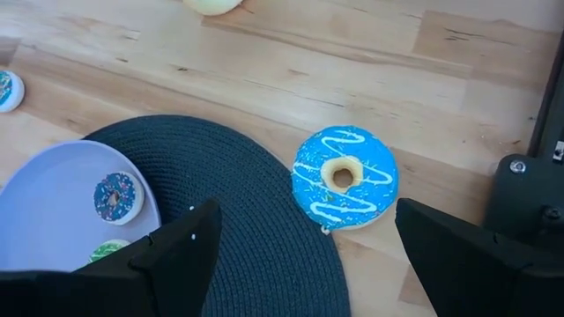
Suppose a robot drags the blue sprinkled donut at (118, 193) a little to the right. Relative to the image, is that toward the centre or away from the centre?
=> Toward the centre.
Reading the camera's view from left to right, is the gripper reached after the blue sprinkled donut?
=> Yes.
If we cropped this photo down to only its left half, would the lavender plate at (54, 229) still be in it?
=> Yes.
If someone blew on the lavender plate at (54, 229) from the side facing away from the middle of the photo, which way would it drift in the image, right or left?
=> Right.
